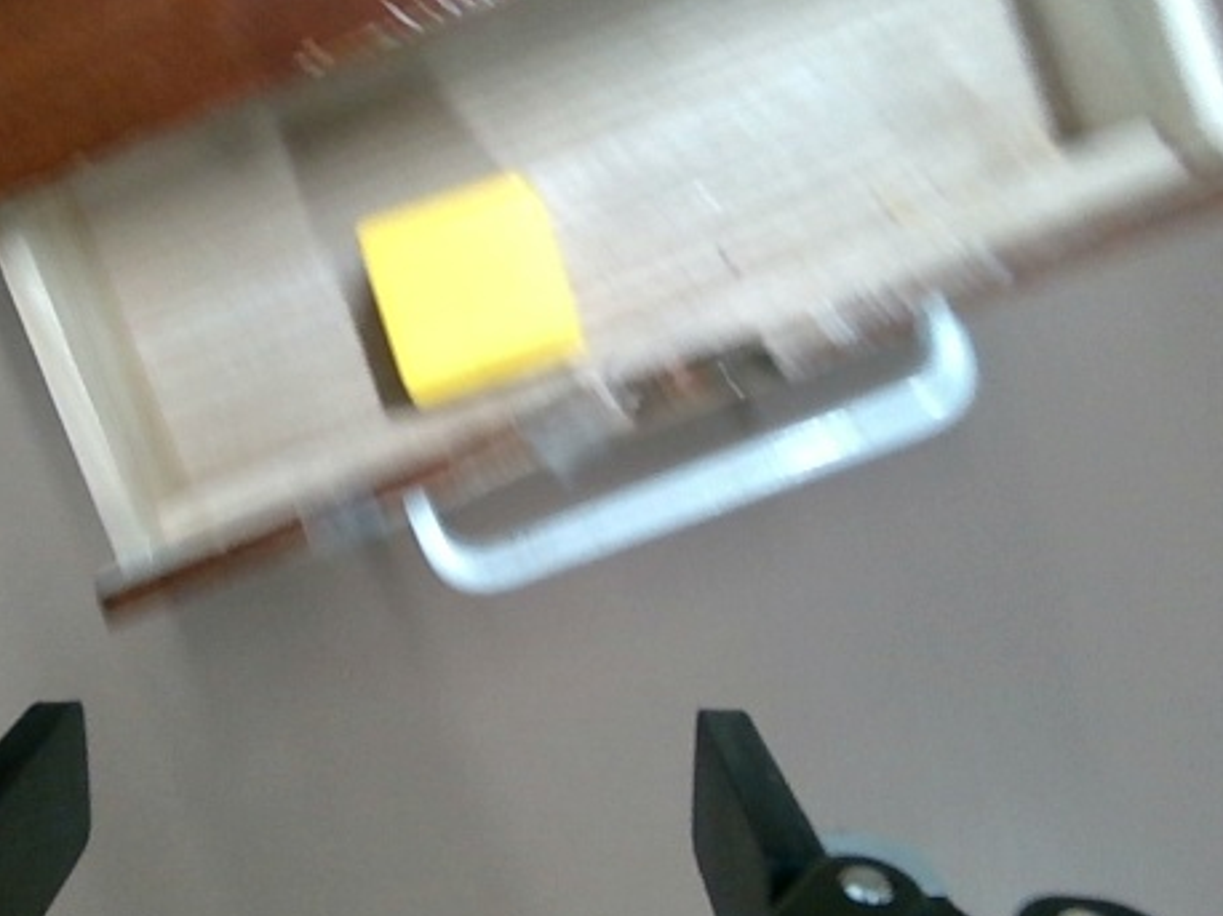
> Does the yellow block @ (465,263) exceed the width that fits between gripper fingers opened to 1 inch? Return JSON.
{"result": true}
> Starting from the handle, which way in the image do you go to reach the yellow block @ (465,263): up or down? Return JSON.
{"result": "up"}
> If the handle were picked up and set down at the yellow block @ (465,263), which way would it have moved across the image: left or right? Return JSON.
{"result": "left"}
